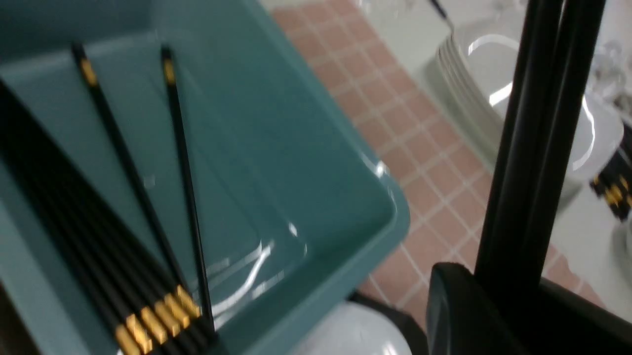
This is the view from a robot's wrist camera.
Operator: How far back from the lens is the point at (31,292) in meters? A rough figure will do. Reply in plain English.
Robot: 0.19 m, roughly.
Operator: how far the point at (462,107) from the chopsticks at (538,148)
I need it in meters. A rough figure will do. Reply in plain English.
Robot: They're about 0.46 m apart.
Operator: delta depth the point at (207,254) vs the chopsticks at (538,148) in meters? A rough figure will do. Reply in plain English.
Robot: I'd say 0.24 m.
Operator: Out of the point at (462,107) and the point at (572,92), which one is the farther away? Reply in plain English.
Robot: The point at (462,107) is further.
